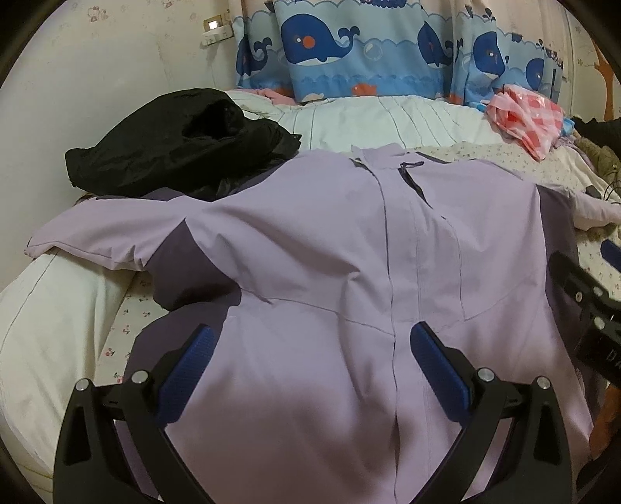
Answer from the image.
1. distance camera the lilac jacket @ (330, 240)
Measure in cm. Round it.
20 cm or so.
